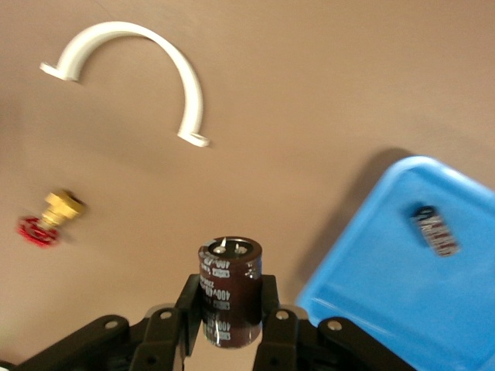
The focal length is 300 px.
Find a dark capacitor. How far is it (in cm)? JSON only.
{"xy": [230, 292], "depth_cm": 12.8}
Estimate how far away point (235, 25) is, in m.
0.33
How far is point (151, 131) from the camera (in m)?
0.37
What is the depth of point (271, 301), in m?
0.13
